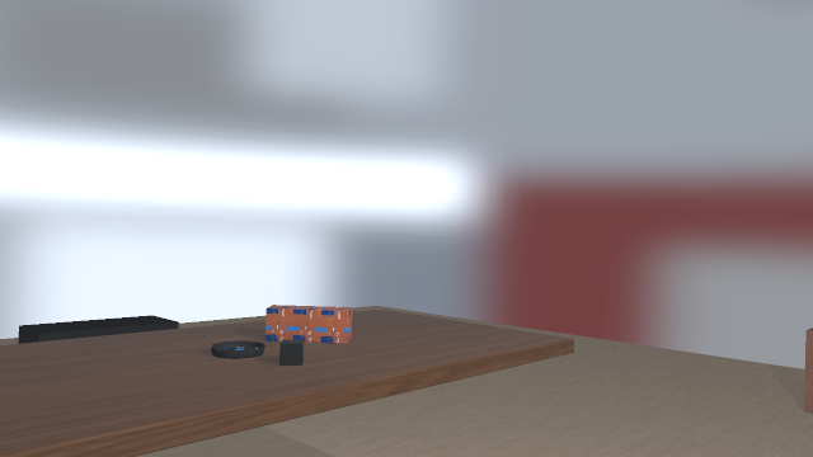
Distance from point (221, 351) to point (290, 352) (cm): 12.2cm
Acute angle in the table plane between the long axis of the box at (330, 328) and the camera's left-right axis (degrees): 1 deg
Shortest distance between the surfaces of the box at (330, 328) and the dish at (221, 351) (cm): 8.4cm
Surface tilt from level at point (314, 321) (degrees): 90 deg
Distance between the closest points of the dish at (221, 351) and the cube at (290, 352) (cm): 4.9cm
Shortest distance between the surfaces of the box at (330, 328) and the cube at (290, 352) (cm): 16.6cm
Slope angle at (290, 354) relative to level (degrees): 90 deg
